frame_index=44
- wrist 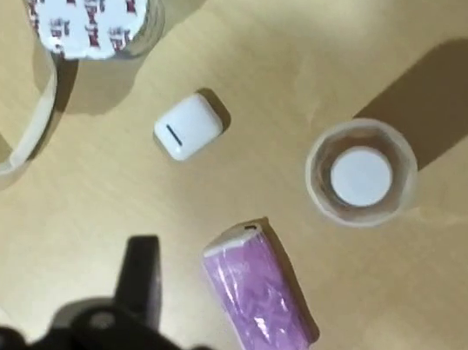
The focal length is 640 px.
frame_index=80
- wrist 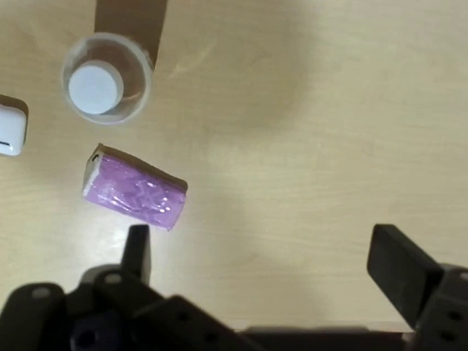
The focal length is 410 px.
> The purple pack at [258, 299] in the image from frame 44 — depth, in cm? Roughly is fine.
Close to 54 cm.
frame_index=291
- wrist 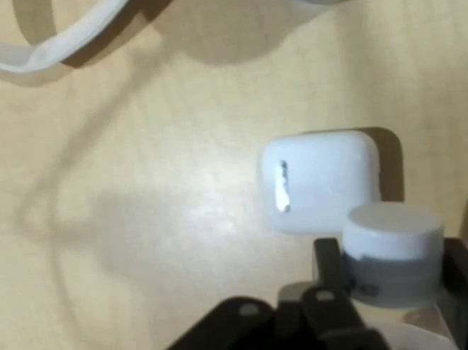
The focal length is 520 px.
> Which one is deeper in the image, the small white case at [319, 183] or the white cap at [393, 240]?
The more distant is the small white case.
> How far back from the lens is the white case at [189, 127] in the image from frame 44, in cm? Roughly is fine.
Roughly 54 cm from the viewpoint.
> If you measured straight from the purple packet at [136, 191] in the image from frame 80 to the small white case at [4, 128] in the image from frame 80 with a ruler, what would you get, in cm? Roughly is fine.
Estimated: 16 cm.
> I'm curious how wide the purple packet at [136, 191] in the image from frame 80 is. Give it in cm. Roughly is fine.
That'd be about 7 cm.
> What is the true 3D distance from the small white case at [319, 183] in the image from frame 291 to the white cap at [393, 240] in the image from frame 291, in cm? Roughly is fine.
Estimated: 7 cm.
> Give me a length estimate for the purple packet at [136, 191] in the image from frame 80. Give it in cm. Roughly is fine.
I'd guess 12 cm.
